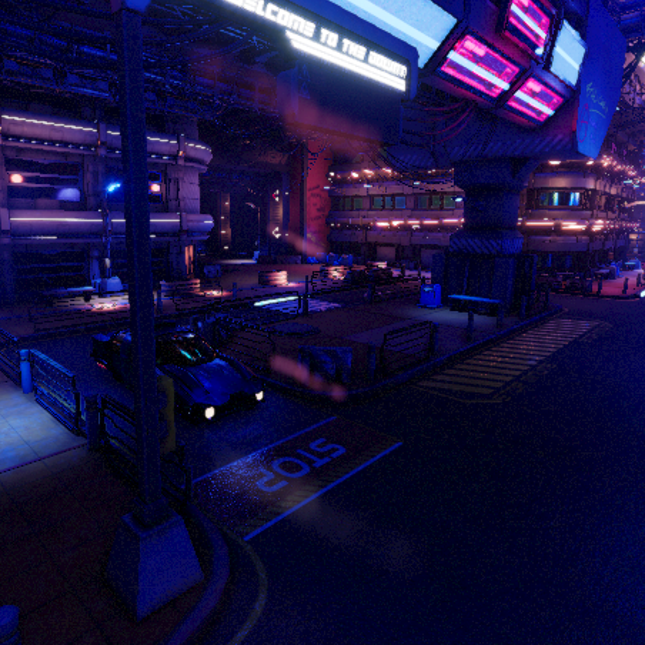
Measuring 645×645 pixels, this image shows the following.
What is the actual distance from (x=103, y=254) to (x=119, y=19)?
2371cm

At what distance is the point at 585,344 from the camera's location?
18.0 metres

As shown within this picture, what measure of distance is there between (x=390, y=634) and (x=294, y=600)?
1.15m

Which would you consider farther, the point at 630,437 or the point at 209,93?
the point at 209,93

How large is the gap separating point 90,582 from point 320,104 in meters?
6.74

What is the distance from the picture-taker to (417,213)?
137 ft

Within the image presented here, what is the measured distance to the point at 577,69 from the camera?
1765cm

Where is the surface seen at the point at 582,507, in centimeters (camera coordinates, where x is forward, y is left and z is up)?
(772, -416, -295)

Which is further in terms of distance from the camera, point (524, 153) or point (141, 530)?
point (524, 153)

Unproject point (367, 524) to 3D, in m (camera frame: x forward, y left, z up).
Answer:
(7.07, -0.66, -3.01)

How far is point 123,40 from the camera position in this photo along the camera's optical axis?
4.18 metres

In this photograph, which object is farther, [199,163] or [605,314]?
[199,163]

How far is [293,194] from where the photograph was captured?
152 ft

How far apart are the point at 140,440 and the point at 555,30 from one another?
58.7ft

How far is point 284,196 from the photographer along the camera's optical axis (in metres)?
46.2

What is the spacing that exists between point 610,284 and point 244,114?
1186 inches

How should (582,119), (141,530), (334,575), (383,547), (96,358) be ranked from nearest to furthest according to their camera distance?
(141,530)
(334,575)
(383,547)
(96,358)
(582,119)

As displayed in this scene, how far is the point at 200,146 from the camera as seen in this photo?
93.2 ft

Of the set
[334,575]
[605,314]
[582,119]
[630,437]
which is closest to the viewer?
[334,575]

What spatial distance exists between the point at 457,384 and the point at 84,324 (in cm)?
1450

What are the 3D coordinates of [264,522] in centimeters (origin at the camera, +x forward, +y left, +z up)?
(699, 89, -299)

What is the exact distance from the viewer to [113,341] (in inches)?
448

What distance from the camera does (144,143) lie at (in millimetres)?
4487
